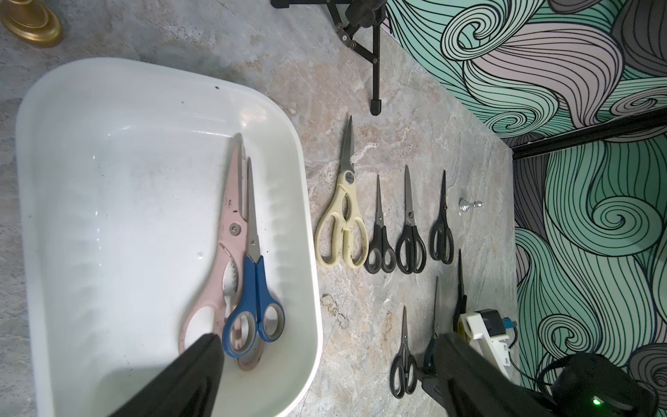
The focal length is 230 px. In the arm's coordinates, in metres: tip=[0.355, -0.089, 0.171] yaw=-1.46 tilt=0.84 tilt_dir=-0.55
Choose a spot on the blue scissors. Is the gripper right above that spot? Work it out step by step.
Blue scissors: pixel (255, 301)
Going straight down, the gripper lands at: (238, 292)
Gap right in the picture ~ 0.015 m
Gap up in the picture ~ -0.009 m
Picture right, in the arm's axes = (cos(yaw), sin(yaw)) = (cos(-1.46), sin(-1.46)) = (0.111, -0.994)
Picture up, in the arm's axes = (-sin(yaw), cos(yaw)) = (0.994, 0.111)
Move = gap right * picture right + gap up * picture up = 0.015 * (0.111, -0.994) + (-0.009) * (0.994, 0.111) = (-0.007, -0.016) m
Goal = tip + move = (0.355, -0.089) + (-0.007, -0.016) = (0.348, -0.105) m
Distance to move = sqrt((-0.007)**2 + (-0.016)**2) = 0.017 m
Lined up (within 0.02 m)? 0.017 < 0.02, so yes
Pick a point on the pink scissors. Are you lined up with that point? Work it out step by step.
Pink scissors: pixel (232, 230)
Going straight down, the gripper lands at: (238, 292)
Gap right in the picture ~ -0.007 m
Gap up in the picture ~ 0.053 m
Picture right, in the arm's axes = (cos(yaw), sin(yaw)) = (cos(-1.46), sin(-1.46)) = (0.111, -0.994)
Picture up, in the arm's axes = (-sin(yaw), cos(yaw)) = (0.994, 0.111)
Move = gap right * picture right + gap up * picture up = -0.007 * (0.111, -0.994) + 0.053 * (0.994, 0.111) = (0.052, 0.013) m
Goal = tip + move = (0.355, -0.089) + (0.052, 0.013) = (0.407, -0.076) m
Distance to move = sqrt(0.052**2 + 0.013**2) = 0.054 m
Lined up (within 0.02 m)? 0.054 >= 0.02, so no
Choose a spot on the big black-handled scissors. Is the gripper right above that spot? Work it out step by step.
Big black-handled scissors: pixel (441, 240)
Going straight down, the gripper lands at: (238, 292)
Gap right in the picture ~ 0.366 m
Gap up in the picture ~ 0.054 m
Picture right, in the arm's axes = (cos(yaw), sin(yaw)) = (cos(-1.46), sin(-1.46)) = (0.111, -0.994)
Picture up, in the arm's axes = (-sin(yaw), cos(yaw)) = (0.994, 0.111)
Move = gap right * picture right + gap up * picture up = 0.366 * (0.111, -0.994) + 0.054 * (0.994, 0.111) = (0.094, -0.358) m
Goal = tip + move = (0.355, -0.089) + (0.094, -0.358) = (0.449, -0.447) m
Distance to move = sqrt(0.094**2 + (-0.358)**2) = 0.370 m
Lined up (within 0.02 m)? 0.370 >= 0.02, so no
